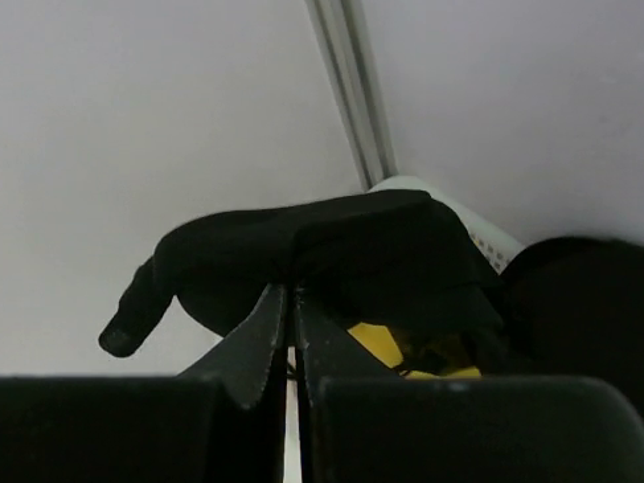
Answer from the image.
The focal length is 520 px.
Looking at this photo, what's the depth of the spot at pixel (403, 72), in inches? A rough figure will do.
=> That's 16 in.
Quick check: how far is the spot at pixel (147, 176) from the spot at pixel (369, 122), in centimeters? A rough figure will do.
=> About 22 cm.
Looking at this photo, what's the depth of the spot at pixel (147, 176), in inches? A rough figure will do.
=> Somewhere near 14 in.
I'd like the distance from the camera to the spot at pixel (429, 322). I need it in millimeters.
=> I'd estimate 171 mm.
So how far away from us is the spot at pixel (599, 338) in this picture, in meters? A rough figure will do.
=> About 0.35 m.
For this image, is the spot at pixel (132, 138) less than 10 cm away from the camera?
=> no
